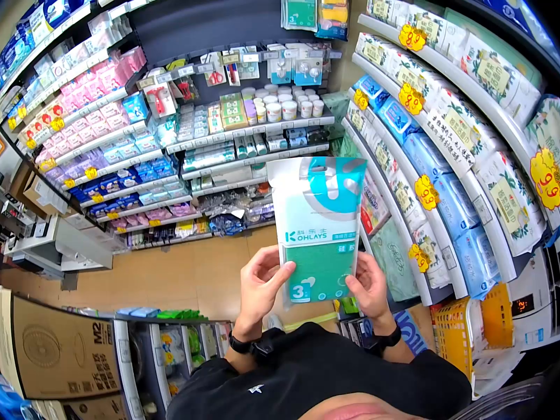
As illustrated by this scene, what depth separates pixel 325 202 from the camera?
0.32m

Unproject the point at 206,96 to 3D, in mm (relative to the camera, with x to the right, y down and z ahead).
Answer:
(-394, -625, 1022)

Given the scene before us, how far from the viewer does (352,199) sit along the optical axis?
0.32 m

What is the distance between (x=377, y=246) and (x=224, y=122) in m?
0.94

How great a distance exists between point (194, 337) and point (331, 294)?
0.85 m

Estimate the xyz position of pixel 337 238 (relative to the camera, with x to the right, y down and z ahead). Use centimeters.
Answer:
(9.1, 4.5, 33.3)

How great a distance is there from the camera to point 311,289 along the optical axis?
364mm

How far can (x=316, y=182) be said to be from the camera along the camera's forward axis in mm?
311

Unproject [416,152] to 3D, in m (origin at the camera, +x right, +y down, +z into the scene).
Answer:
(0.421, -0.173, 0.549)

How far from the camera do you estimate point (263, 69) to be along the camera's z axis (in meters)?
0.93

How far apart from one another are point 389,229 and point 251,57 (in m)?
0.88

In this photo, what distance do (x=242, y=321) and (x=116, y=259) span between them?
6.736 ft

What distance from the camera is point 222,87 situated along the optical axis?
0.99 m

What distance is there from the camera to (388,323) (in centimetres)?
35.6

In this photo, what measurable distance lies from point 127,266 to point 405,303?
222.3 centimetres

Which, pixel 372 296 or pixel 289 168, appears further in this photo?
pixel 372 296

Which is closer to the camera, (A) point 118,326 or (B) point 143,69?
(A) point 118,326

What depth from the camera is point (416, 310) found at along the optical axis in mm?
722

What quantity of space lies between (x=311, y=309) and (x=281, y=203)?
143.8 centimetres

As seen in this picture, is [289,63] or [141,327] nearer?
[141,327]

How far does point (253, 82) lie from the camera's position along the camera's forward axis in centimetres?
103.1

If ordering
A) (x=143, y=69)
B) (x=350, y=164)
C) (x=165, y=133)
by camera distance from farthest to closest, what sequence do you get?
(x=165, y=133)
(x=143, y=69)
(x=350, y=164)

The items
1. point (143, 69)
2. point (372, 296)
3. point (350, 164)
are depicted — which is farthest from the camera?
point (143, 69)
